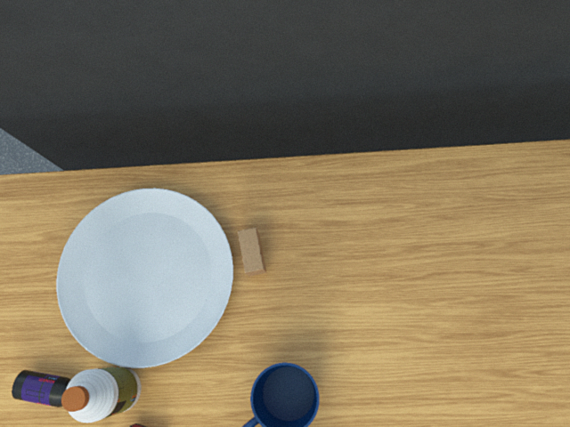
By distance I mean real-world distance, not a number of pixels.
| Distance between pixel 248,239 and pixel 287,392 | 23 cm |
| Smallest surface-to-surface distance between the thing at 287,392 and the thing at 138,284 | 10 cm |
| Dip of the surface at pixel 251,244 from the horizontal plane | 0° |
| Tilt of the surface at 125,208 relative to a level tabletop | 23° |
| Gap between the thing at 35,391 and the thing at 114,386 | 1 cm |
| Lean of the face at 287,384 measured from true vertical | 90° |
